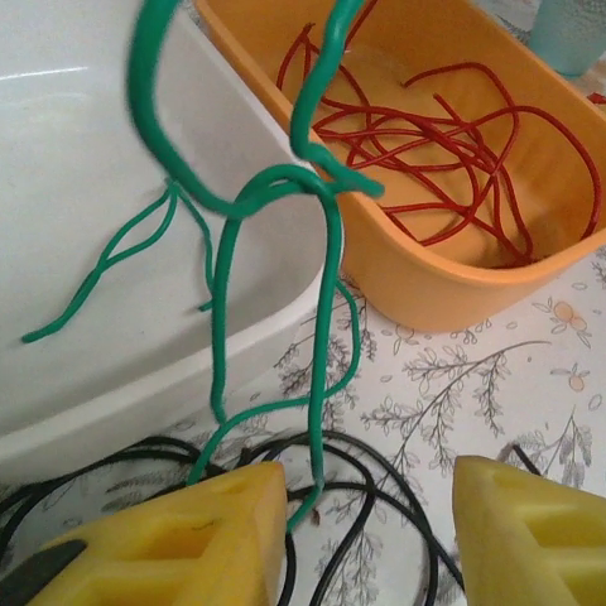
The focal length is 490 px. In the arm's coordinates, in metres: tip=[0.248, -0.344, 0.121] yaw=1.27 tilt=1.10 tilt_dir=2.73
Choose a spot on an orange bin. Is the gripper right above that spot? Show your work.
Orange bin: at (441, 287)
Spot straight below the gripper: (306, 566)
Error right in the image ≈ 0.040 m
Error up in the image ≈ 0.090 m
Image right, in the arm's axes = (cos(yaw), sin(yaw)) = (cos(1.27), sin(1.27)) = (0.296, 0.955)
Image up, in the arm's axes = (-sin(yaw), cos(yaw)) = (-0.955, 0.296)
Move = error right · image right + error up · image up = 0.040 · (0.296, 0.955) + 0.090 · (-0.955, 0.296) = (-0.074, 0.065) m
New position = tip + move = (0.248, -0.344) + (-0.074, 0.065) = (0.174, -0.279) m
Distance to move = √((-0.074)² + 0.065²) = 0.098 m
Lined up (within 0.02 m)? 0.098 ≥ 0.02, so no
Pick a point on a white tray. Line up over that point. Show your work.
White tray: at (54, 169)
Spot straight below the gripper: (306, 566)
Error right in the image ≈ -0.137 m
Error up in the image ≈ 0.169 m
Image right, in the arm's axes = (cos(yaw), sin(yaw)) = (cos(1.27), sin(1.27)) = (0.296, 0.955)
Image up, in the arm's axes = (-sin(yaw), cos(yaw)) = (-0.955, 0.296)
Move = error right · image right + error up · image up = -0.137 · (0.296, 0.955) + 0.169 · (-0.955, 0.296) = (-0.202, -0.081) m
New position = tip + move = (0.248, -0.344) + (-0.202, -0.081) = (0.046, -0.425) m
Distance to move = √((-0.202)² + (-0.081)²) = 0.218 m
Lined up to begin with (within 0.02 m)? 0.218 ≥ 0.02, so no
